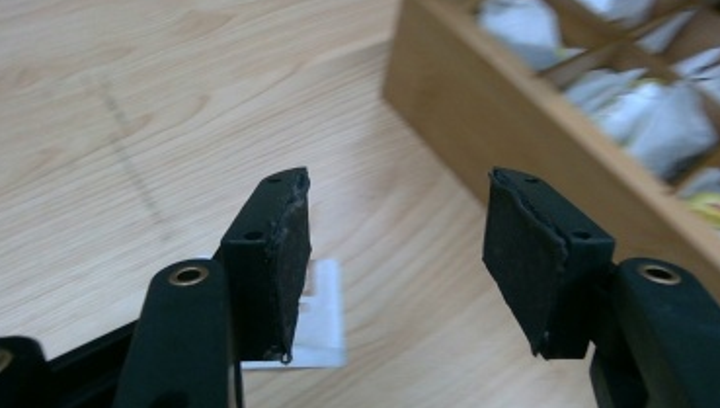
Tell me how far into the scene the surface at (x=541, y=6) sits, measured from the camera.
The surface at (x=541, y=6) sits about 226 mm away.
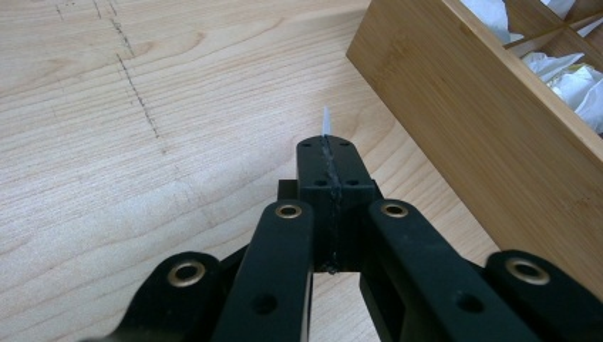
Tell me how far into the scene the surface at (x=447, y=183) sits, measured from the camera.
The surface at (x=447, y=183) sits about 198 mm away.
